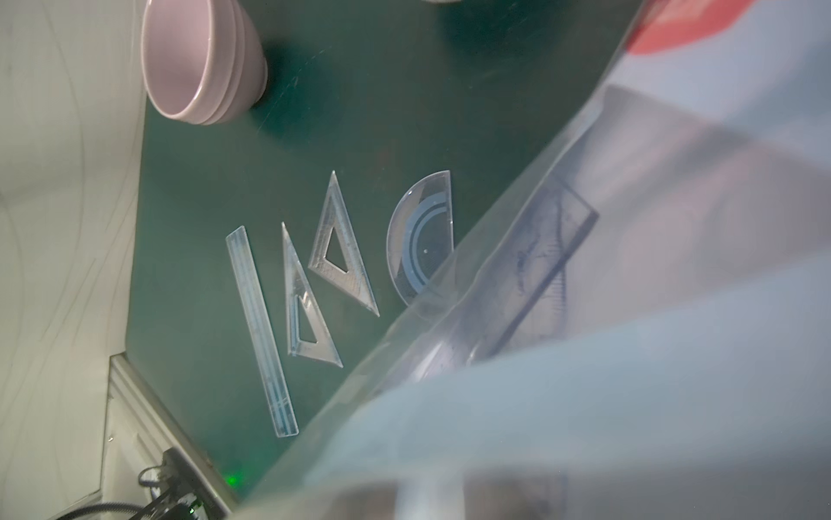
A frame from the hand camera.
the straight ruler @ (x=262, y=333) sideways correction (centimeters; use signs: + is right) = -17.8
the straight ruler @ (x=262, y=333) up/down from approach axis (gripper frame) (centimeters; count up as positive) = -12.3
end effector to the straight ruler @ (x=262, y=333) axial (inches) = 7.1
